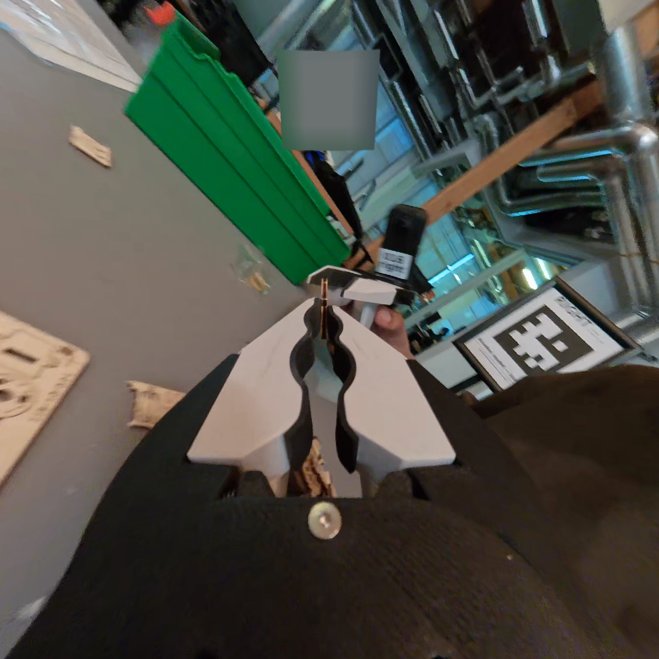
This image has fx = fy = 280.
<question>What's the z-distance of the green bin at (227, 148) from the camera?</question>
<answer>Roughly 30.8 cm from the viewpoint.</answer>
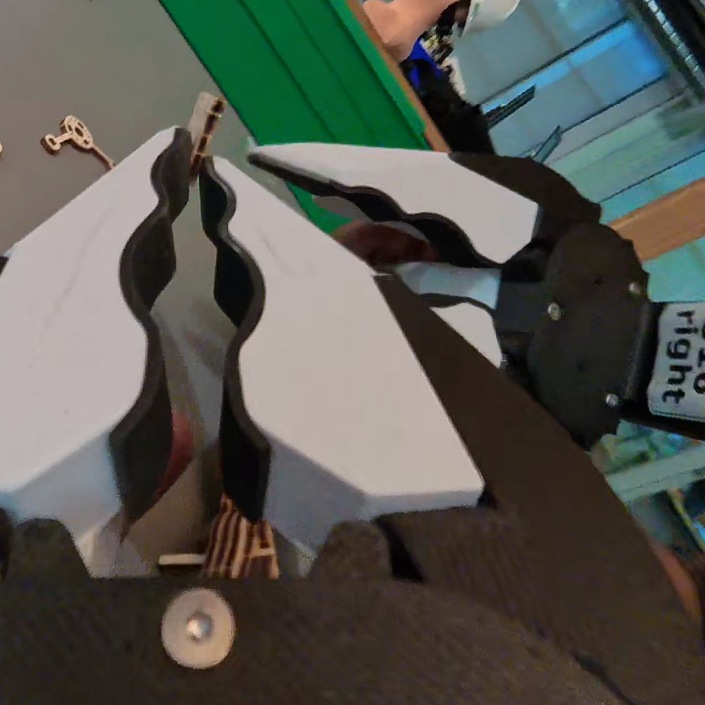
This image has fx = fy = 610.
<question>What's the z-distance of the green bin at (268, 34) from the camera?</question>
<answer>Roughly 39.1 cm from the viewpoint.</answer>
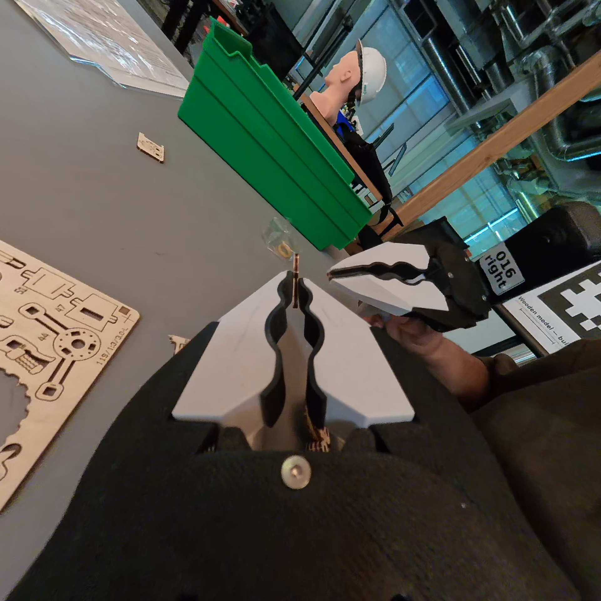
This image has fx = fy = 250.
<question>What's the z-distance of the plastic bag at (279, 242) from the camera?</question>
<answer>Roughly 31.7 cm from the viewpoint.</answer>
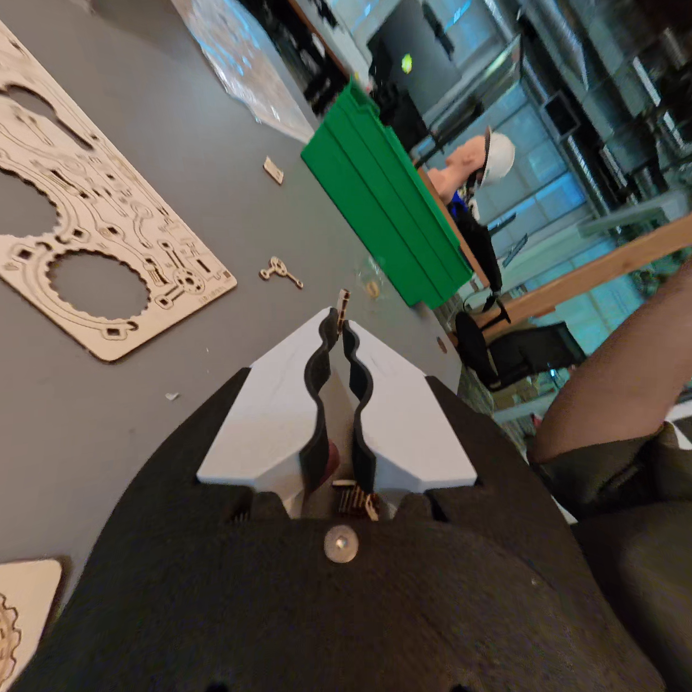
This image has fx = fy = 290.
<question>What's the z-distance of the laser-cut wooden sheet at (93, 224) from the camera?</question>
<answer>Roughly 12.7 cm from the viewpoint.</answer>
